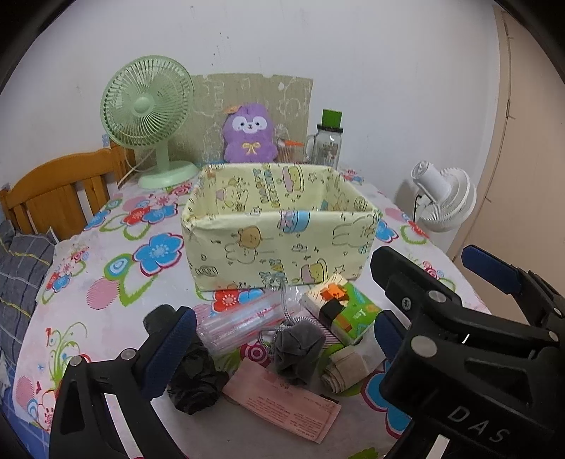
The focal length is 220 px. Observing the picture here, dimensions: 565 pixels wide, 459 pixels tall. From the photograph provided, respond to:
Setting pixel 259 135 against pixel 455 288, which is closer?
pixel 455 288

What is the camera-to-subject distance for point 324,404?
142 millimetres

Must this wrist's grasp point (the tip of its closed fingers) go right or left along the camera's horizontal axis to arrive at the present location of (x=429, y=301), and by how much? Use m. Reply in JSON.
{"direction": "right", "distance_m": 0.047}

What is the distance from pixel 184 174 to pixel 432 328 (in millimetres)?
571

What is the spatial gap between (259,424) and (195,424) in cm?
5.3

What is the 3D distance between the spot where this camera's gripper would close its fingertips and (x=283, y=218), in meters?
0.080

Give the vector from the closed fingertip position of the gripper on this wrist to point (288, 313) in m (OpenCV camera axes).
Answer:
(0.004, 0.033, 0.086)

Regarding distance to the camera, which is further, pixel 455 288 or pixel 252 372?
pixel 455 288

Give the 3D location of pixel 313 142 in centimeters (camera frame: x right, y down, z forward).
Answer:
(7.8, -28.9, 54.9)

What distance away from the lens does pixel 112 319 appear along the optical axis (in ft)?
0.589

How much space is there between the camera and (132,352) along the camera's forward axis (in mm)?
64

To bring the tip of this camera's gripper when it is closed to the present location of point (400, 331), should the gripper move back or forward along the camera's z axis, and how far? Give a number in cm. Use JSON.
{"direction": "back", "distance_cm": 4.7}

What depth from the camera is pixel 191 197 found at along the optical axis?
0.659ft

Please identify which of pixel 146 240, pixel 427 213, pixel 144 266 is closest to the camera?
pixel 144 266

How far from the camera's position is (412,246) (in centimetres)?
34.0

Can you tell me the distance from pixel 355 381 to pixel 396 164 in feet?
2.737

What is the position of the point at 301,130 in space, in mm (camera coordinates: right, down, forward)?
(53, -368, 616)

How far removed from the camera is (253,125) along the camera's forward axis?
19.61 inches

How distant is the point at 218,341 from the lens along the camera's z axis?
0.178m

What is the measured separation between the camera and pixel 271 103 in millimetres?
545

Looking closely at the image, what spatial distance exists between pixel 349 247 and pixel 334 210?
90 millimetres

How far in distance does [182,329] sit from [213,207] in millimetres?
236

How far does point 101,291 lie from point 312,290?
27.0cm

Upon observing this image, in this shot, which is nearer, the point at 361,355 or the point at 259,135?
the point at 361,355

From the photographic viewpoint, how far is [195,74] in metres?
0.435

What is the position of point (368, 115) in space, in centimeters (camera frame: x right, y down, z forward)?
(28.8, -45.2, 61.0)

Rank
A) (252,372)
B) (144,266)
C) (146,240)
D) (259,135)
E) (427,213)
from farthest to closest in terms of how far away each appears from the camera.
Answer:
(427,213), (259,135), (146,240), (144,266), (252,372)
